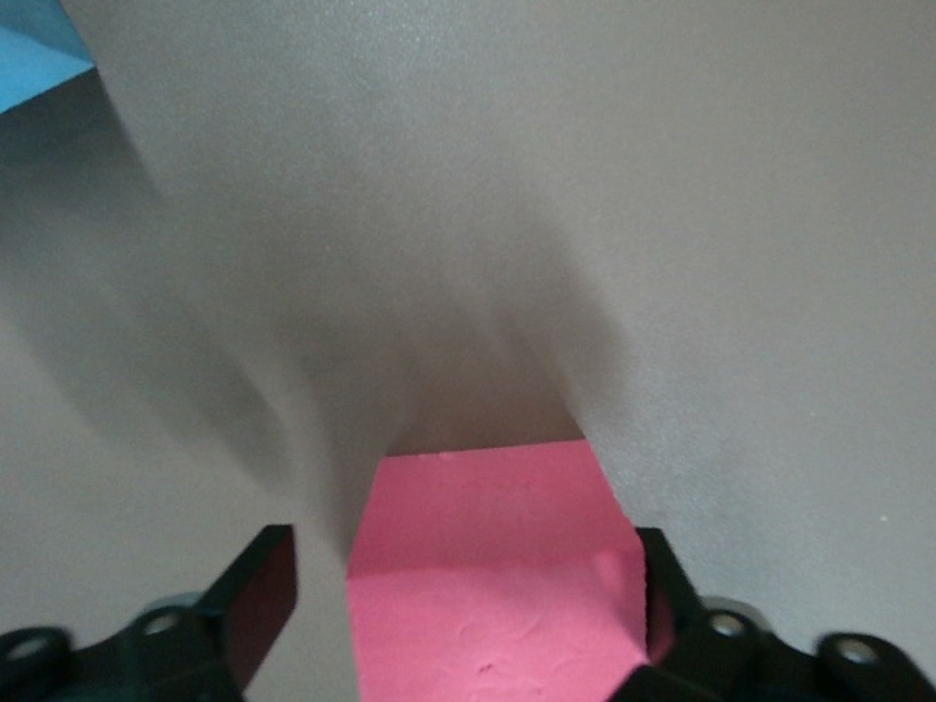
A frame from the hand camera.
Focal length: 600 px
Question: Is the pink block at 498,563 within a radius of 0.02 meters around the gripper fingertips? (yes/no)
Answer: No.

